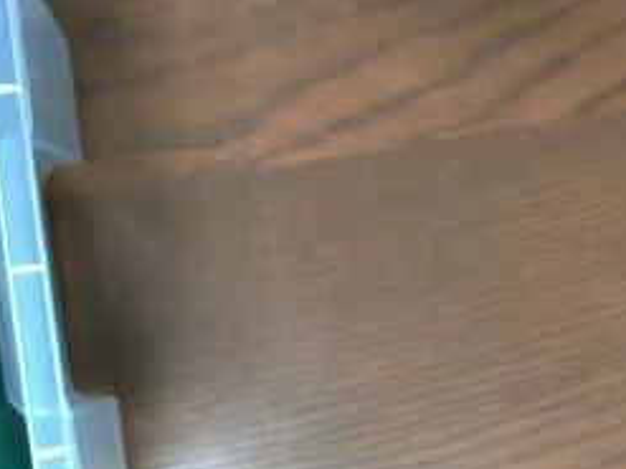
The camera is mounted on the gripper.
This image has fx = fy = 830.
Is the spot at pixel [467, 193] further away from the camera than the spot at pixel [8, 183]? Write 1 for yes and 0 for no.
1

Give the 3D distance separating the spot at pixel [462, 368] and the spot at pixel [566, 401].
I get 2.0 inches.

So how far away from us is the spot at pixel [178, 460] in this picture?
Maybe 14.2 inches.

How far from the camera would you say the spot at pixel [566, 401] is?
14.3 inches or so.

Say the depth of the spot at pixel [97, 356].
Close to 14.4 inches.

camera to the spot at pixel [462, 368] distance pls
That's 14.3 inches.

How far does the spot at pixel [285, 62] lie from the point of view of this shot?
Looks like 14.7 inches.

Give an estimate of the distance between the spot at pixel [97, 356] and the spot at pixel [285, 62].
It's about 6.1 inches.

